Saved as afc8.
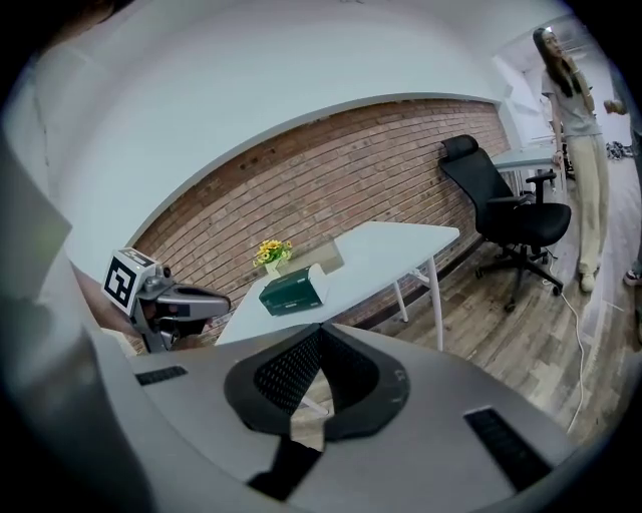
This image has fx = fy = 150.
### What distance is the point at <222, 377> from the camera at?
0.038 m.

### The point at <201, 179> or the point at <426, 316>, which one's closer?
The point at <201, 179>.

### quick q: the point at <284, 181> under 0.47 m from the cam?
No.

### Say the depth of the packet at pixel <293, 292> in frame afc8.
0.338 m.

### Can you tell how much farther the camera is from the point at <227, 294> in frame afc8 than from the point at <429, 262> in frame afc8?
0.424 m.

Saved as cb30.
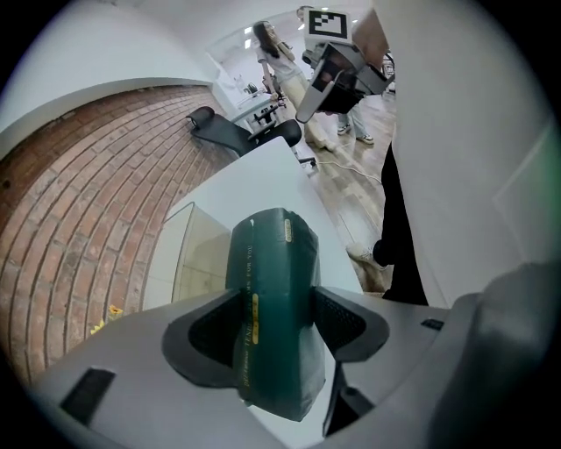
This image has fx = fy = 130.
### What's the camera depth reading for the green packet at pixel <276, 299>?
0.095 m.

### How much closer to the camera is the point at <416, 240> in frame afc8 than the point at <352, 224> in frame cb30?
0.493 m.

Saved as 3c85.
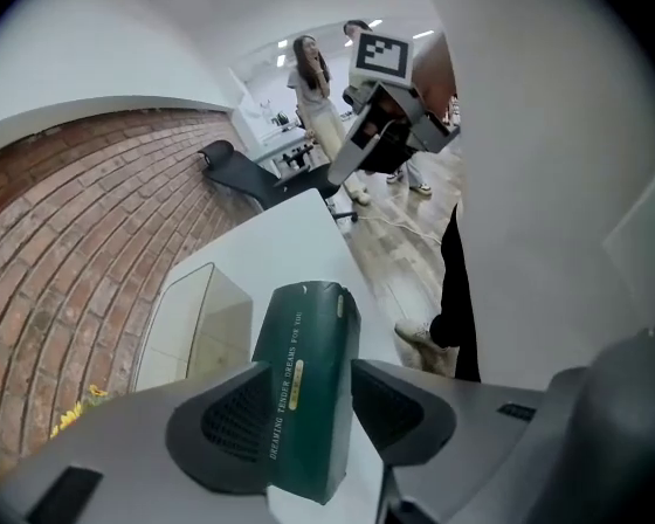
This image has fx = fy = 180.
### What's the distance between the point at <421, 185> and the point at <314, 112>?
1.132 m.

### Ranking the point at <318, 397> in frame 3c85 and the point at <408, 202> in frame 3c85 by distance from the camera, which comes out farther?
The point at <408, 202> in frame 3c85.

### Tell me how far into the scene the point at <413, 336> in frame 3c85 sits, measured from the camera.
0.745 m.

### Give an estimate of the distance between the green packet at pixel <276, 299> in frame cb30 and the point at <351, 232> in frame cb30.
0.930 m.

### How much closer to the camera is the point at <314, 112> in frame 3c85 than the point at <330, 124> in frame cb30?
0.435 m.

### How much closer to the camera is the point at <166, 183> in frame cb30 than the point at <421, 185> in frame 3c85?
0.922 m.

